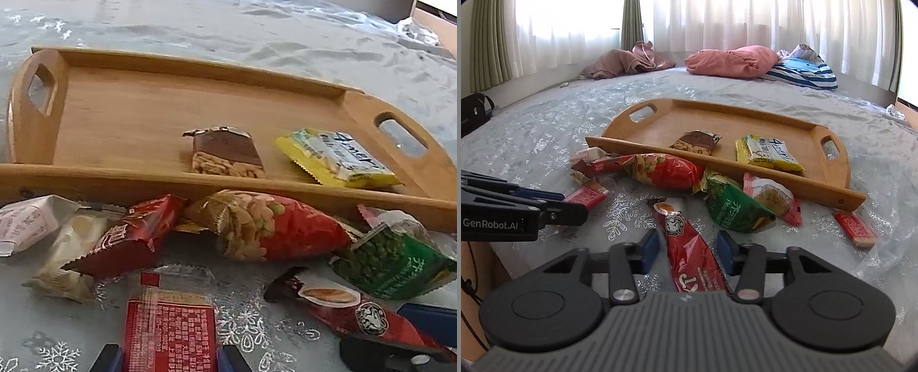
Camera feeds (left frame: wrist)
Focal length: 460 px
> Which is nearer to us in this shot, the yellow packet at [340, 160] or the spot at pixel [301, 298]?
That's the spot at pixel [301, 298].
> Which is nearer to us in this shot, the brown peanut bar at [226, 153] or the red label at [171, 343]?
That's the red label.
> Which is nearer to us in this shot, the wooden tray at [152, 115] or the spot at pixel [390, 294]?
That's the spot at pixel [390, 294].
